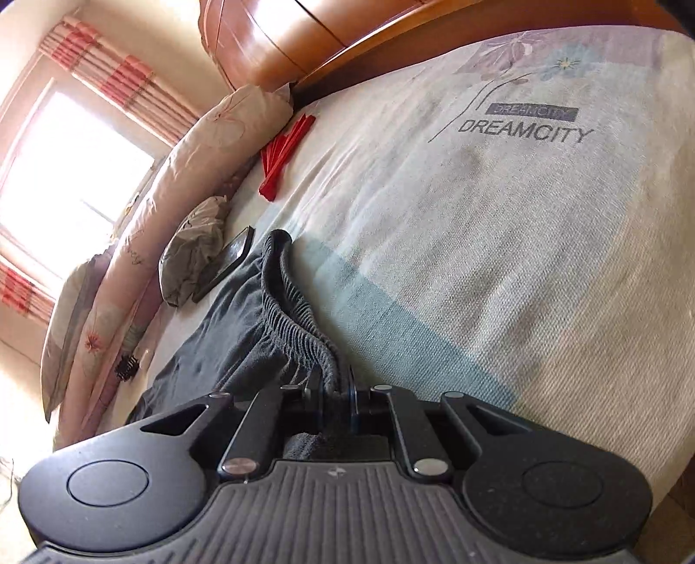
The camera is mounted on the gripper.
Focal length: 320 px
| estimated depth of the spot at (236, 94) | 29 in |
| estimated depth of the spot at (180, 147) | 31 in |
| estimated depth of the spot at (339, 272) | 9 in |
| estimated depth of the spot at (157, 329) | 28 in |
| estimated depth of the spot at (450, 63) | 11 in |
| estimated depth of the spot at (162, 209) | 29 in |
